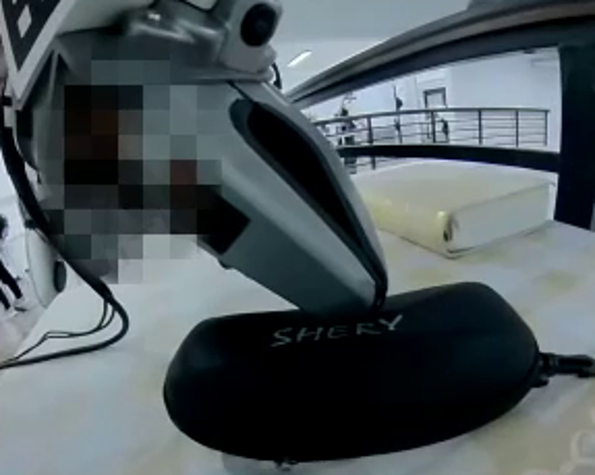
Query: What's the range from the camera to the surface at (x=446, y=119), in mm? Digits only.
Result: 5126
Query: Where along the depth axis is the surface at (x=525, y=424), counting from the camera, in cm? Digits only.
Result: 9.8
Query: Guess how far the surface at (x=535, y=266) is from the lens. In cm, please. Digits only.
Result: 22.0
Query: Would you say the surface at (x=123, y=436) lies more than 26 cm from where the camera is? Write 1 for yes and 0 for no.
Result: 0
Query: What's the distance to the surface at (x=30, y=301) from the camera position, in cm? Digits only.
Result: 283.8
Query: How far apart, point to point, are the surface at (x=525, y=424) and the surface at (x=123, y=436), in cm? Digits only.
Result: 19.8
